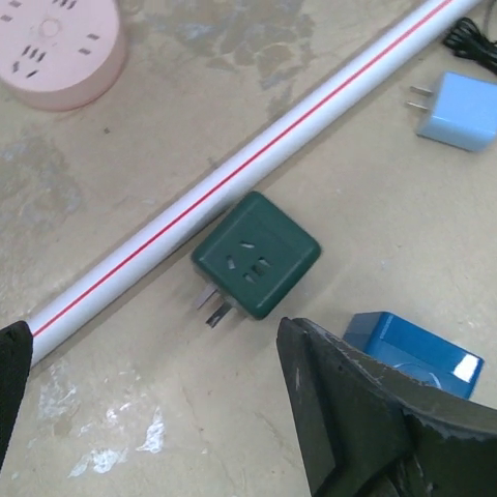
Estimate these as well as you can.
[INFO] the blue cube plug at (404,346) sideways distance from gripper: 124 millimeters to the right
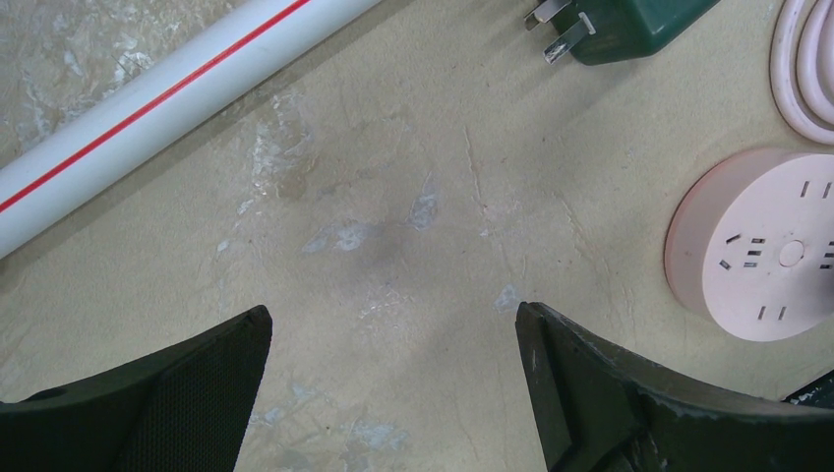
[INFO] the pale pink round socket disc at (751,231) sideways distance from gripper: 168 millimeters to the right
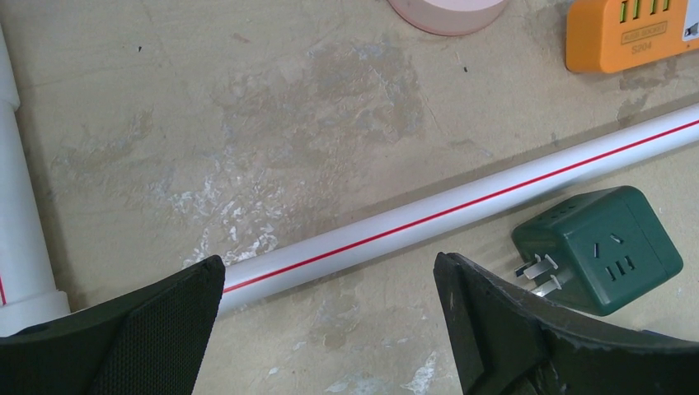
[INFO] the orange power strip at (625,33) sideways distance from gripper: 184 millimeters to the right
